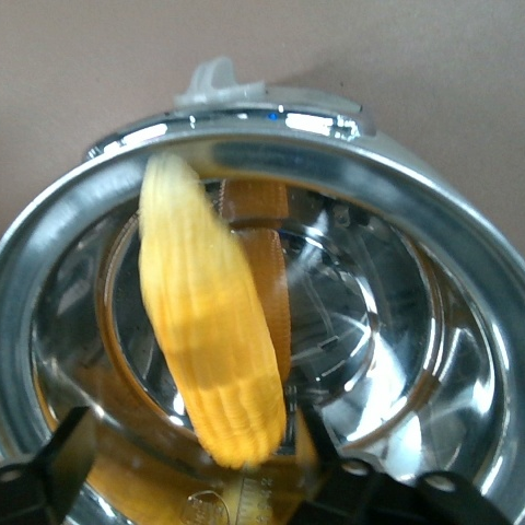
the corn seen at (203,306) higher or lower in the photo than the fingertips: higher
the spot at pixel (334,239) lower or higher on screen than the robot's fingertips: higher
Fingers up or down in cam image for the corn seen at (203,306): up
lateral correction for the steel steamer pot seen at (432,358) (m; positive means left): -0.112
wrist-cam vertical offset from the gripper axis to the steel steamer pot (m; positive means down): -0.009
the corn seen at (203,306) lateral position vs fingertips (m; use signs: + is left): -0.003
